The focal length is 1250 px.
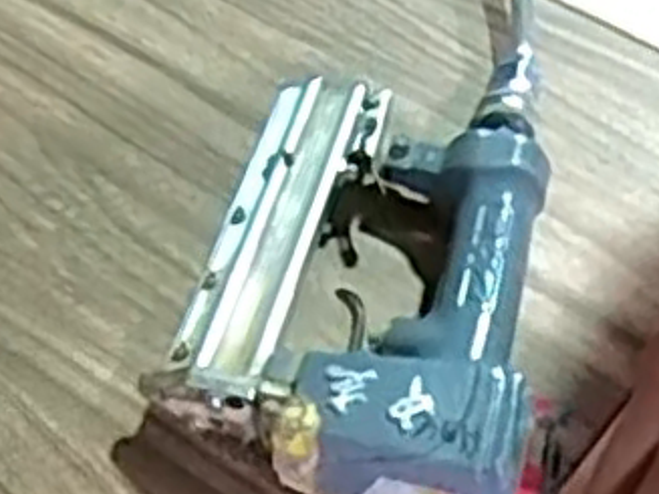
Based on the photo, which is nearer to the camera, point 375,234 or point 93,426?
point 93,426

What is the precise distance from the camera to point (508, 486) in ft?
1.34

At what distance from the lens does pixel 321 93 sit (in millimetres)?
548

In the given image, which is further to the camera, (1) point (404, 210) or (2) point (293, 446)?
(1) point (404, 210)

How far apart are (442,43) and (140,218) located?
0.564ft

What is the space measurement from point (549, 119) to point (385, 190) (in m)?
0.09

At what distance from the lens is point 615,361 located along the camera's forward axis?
1.617ft

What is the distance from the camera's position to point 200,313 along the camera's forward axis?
474 mm

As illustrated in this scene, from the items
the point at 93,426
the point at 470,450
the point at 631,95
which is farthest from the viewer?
the point at 631,95

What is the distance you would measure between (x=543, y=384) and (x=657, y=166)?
0.421 feet

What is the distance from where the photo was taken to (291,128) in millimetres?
534

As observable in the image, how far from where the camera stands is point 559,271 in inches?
20.40

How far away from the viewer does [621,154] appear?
1.843 ft

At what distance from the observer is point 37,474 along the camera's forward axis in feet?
1.49

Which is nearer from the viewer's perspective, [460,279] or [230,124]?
[460,279]

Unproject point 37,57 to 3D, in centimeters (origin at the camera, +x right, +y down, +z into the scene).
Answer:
(-13.9, -9.1, 59.0)

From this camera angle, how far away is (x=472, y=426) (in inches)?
16.43

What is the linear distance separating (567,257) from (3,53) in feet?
0.92

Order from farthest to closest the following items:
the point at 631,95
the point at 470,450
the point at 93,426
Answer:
the point at 631,95 > the point at 93,426 > the point at 470,450

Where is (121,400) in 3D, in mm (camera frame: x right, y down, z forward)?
(-79, 59, 475)

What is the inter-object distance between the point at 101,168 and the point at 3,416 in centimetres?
13.0

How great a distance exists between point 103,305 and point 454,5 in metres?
0.23

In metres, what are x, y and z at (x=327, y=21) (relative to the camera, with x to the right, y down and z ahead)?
(-0.001, -0.109, 0.608)
